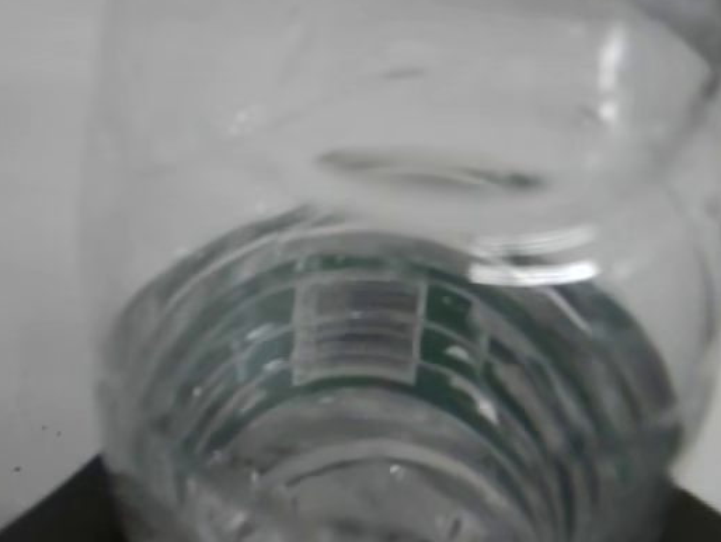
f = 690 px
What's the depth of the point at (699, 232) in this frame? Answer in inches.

11.5 in.

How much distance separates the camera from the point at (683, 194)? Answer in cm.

31.4 cm.

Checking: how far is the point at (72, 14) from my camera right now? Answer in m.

0.406 m.

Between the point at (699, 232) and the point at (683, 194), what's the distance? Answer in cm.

3.0 cm.

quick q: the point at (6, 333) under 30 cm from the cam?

Yes.

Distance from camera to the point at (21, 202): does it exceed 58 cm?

No.

